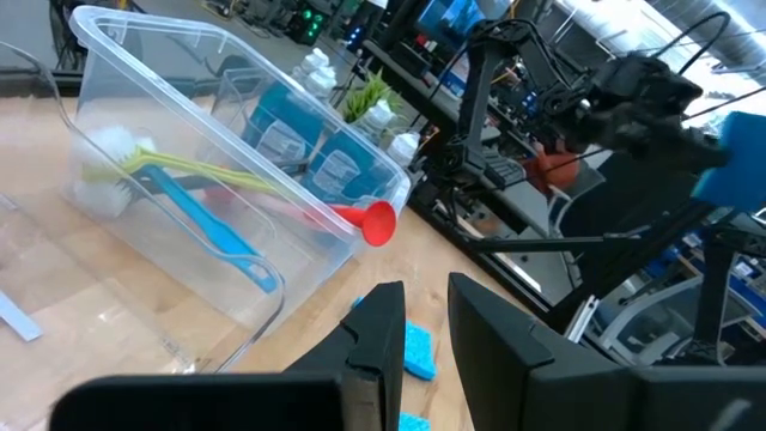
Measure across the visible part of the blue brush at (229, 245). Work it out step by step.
Actual size ≈ 13.0 cm
Edge pixels: (144, 166), (276, 288)
Apparent size = sqrt((276 - 144)^2 + (288 - 166)^2) = 180 px
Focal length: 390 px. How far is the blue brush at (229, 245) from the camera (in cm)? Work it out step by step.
Distance from the camera = focal length * actual size / apparent size = 390 * 13.0 / 180 = 28.2 cm
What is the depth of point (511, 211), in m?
1.12
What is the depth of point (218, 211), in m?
0.28
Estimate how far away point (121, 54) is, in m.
0.24
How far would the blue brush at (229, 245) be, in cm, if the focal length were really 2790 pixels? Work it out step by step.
Distance from the camera = focal length * actual size / apparent size = 2790 * 13.0 / 180 = 201.5 cm
